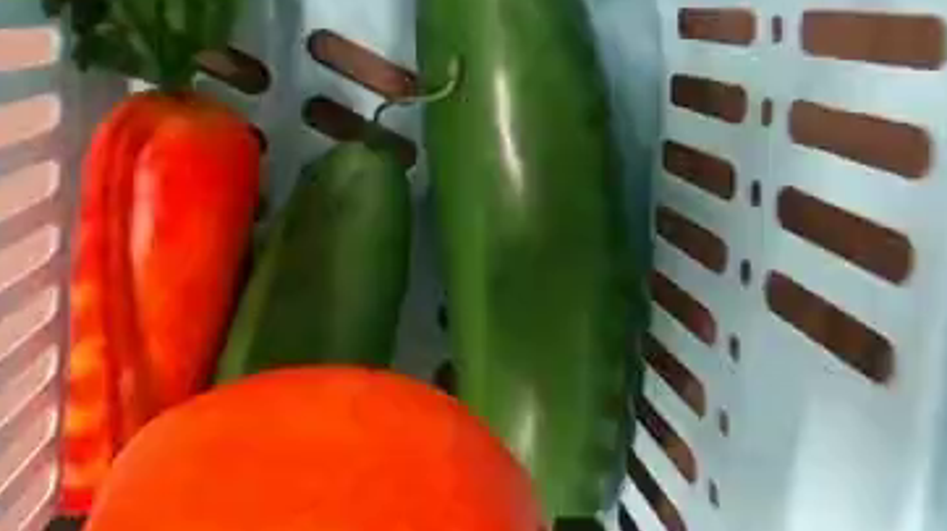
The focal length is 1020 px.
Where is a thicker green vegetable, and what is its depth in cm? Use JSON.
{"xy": [545, 283], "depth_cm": 24.3}
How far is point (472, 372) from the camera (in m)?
0.258
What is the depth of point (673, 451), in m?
0.244
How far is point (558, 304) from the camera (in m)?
0.244
